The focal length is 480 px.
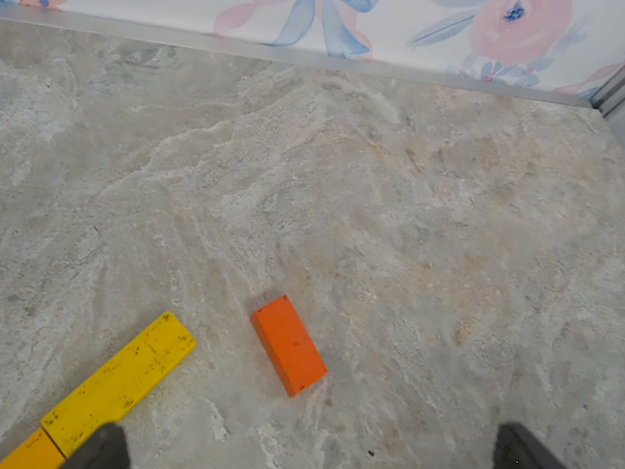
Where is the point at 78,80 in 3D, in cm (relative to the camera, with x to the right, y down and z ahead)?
(-20.0, -12.4, 39.8)

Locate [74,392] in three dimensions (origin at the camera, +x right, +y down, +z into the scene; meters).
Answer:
(-0.138, 0.084, 0.292)

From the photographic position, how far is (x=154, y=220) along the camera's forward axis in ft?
1.216

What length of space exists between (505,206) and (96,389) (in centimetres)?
42.2

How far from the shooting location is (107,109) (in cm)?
39.6

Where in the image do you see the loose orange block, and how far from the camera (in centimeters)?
(289, 342), 35.4 centimeters

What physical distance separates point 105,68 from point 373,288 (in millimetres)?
295

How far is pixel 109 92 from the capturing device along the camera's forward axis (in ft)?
1.324

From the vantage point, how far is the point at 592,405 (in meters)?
0.449

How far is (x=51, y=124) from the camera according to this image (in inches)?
14.62

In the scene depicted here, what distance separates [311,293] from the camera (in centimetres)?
39.3

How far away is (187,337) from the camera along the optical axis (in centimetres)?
32.8

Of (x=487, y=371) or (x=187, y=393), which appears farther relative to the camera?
(x=487, y=371)

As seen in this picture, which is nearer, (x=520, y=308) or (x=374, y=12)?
(x=520, y=308)

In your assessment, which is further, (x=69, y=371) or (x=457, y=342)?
(x=457, y=342)

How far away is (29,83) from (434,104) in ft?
1.365

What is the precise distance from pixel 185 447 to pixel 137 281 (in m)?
0.106

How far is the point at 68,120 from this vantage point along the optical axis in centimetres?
37.9
